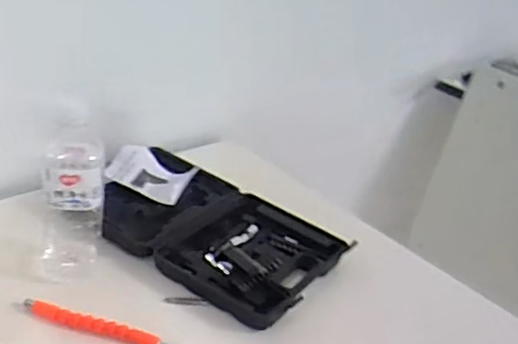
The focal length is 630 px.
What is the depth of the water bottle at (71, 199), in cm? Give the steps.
Endpoints: (74, 98), (69, 279)
True size: about 19.6 cm
Size in the image = sqrt((74 - 69)^2 + (279 - 98)^2) = 181 px
Depth = focal length * true size / size in the image = 630 * 19.6 / 181 = 68.2 cm
